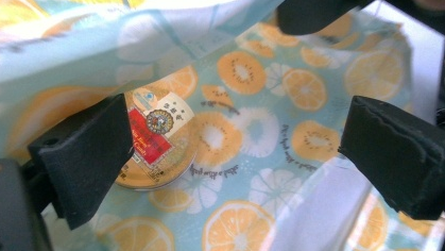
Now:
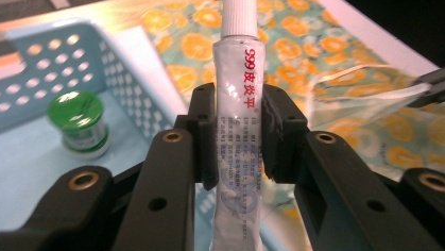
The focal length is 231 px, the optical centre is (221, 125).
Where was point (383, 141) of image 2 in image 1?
[285, 121]
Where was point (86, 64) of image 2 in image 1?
out of view
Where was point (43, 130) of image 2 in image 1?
out of view
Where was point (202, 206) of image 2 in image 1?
out of view
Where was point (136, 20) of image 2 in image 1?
out of view
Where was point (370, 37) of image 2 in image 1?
out of view
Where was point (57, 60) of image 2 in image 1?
out of view
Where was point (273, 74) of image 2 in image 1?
hidden
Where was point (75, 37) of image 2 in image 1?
out of view
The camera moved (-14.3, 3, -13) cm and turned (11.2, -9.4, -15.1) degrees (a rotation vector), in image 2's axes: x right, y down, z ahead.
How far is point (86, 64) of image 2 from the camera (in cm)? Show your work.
Same point in image 1: out of view, so can't triangulate
Depth by eye ≈ 22.6 cm
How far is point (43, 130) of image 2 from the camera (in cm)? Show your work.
Same point in image 1: out of view, so can't triangulate
Depth by eye ≈ 22.1 cm
